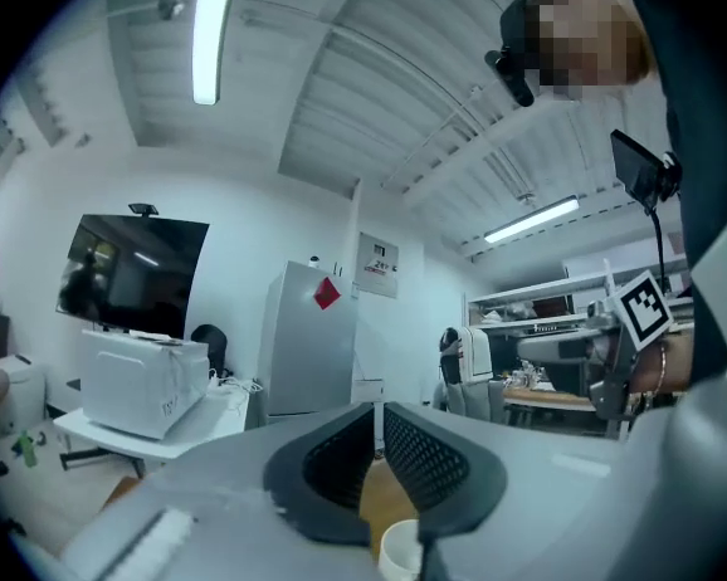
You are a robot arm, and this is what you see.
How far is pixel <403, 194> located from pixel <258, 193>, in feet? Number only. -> 5.1
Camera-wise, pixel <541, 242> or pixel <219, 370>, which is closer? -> pixel <219, 370>
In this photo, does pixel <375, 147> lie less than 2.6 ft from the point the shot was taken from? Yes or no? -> no
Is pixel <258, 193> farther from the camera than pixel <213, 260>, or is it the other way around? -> pixel <258, 193>
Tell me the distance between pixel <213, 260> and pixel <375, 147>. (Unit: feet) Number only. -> 5.7
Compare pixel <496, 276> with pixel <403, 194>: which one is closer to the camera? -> pixel <403, 194>
